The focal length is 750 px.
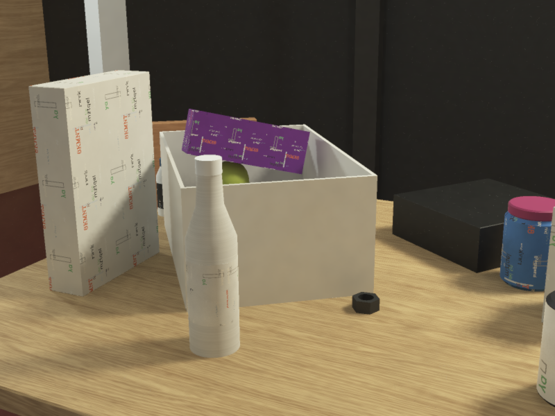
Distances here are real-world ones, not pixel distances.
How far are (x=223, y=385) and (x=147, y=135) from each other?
467mm

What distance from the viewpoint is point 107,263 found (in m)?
1.078

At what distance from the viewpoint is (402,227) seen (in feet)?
4.114

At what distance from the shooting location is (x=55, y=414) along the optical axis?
776mm

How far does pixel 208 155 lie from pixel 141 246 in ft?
1.191

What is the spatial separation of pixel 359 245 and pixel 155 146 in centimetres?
141.7

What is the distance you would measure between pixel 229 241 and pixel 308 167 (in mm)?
511

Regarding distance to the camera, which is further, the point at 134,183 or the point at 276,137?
the point at 276,137

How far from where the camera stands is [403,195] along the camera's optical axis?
125.2 centimetres

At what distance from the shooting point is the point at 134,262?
1141mm

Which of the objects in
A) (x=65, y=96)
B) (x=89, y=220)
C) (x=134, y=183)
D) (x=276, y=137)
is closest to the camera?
(x=65, y=96)

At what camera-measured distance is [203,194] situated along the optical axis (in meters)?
0.825

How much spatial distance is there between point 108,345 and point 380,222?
0.610 m

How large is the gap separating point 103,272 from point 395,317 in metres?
0.419

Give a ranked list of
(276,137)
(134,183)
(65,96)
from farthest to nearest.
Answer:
(276,137)
(134,183)
(65,96)

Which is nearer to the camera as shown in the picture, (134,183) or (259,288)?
(259,288)

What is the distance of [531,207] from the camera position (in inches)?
40.26

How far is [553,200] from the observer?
1.054 m

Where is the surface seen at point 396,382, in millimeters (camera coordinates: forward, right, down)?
(810, 129, 189)

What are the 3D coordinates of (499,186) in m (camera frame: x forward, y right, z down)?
(1.301, 0.387, -0.037)

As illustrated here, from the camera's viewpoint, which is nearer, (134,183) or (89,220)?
(89,220)

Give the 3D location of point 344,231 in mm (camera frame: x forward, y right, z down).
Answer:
(1002, 90, 31)

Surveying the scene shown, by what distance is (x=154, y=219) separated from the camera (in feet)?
3.868
